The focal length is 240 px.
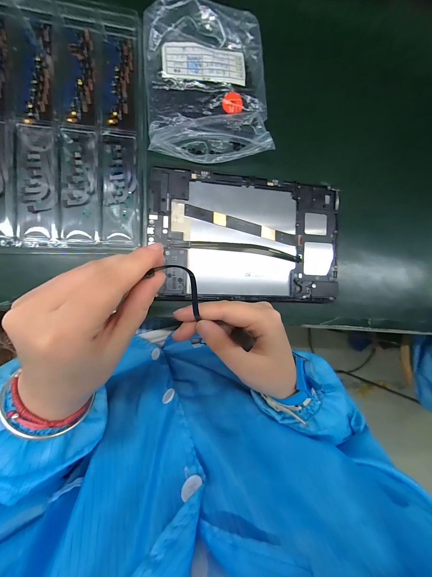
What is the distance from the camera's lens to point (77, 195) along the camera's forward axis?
0.855 ft

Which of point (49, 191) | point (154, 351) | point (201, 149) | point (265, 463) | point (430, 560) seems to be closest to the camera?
point (430, 560)

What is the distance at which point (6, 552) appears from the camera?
0.17m

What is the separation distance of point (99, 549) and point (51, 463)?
0.213 feet

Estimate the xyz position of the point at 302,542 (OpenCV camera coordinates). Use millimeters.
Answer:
(59, 173, 161)

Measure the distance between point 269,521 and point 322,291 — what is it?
23.1 cm

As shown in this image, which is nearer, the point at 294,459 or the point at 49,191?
the point at 294,459

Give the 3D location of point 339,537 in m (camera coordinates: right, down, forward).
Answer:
(0.088, 0.177, 0.169)

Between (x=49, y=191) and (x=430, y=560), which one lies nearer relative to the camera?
(x=430, y=560)

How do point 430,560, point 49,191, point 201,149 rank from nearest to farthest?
point 430,560 → point 49,191 → point 201,149

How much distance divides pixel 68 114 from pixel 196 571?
0.42 m

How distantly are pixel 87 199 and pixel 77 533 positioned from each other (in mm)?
287

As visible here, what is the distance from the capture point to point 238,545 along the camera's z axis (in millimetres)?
152

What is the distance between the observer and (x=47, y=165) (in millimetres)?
255

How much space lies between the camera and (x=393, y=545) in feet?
0.53

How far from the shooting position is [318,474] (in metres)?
0.21

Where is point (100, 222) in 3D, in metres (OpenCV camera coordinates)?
(-0.128, -0.073, 0.262)

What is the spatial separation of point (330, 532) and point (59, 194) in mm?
386

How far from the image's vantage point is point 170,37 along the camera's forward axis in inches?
10.83

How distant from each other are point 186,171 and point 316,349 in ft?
3.56

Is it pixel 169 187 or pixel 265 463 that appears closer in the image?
pixel 265 463

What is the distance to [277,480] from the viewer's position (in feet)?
0.66

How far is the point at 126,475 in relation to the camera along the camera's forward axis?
203 millimetres
